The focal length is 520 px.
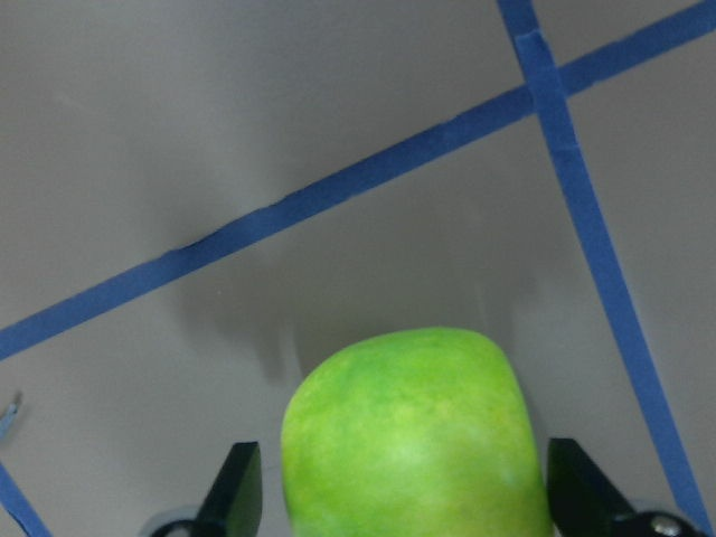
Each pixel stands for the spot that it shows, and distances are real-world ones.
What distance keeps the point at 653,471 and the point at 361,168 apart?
15.9cm

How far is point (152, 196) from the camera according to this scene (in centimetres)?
16.7

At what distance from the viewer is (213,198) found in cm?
16.8

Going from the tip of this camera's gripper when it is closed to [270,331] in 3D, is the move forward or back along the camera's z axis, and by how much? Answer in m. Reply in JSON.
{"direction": "forward", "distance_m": 0.019}

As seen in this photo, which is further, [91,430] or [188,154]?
[91,430]

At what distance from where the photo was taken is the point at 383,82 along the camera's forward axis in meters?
0.161

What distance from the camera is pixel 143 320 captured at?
177 millimetres

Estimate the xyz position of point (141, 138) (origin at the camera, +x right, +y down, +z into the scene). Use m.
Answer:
(-0.070, -0.041, 0.163)

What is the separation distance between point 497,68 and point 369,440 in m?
0.117

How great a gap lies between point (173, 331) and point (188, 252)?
2.9 centimetres

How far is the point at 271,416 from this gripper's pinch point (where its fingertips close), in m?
0.053

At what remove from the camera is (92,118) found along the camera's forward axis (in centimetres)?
16.1

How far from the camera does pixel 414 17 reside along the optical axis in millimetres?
156

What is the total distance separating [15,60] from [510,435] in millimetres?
183

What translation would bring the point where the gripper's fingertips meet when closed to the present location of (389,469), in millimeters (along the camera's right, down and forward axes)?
(-5, -6, -26)

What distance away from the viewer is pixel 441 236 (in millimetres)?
172

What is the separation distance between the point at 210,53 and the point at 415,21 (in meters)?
0.063

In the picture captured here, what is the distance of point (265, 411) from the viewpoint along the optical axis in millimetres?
187

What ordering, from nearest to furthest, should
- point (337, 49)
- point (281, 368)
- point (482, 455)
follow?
point (482, 455) → point (337, 49) → point (281, 368)

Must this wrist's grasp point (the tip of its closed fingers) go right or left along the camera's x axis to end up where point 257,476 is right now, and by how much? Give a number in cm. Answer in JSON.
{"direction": "left", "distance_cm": 4.1}

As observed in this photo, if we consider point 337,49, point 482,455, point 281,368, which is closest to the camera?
point 482,455

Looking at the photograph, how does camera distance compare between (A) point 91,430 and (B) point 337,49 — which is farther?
(A) point 91,430

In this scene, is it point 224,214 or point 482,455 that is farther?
point 224,214

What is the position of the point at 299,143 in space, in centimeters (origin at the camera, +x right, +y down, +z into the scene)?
(-2.0, -3.9, 16.4)

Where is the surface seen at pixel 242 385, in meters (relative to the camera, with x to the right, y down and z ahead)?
(-0.043, 0.042, 0.184)

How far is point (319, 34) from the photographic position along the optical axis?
0.157 metres

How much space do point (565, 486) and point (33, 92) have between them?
191 millimetres
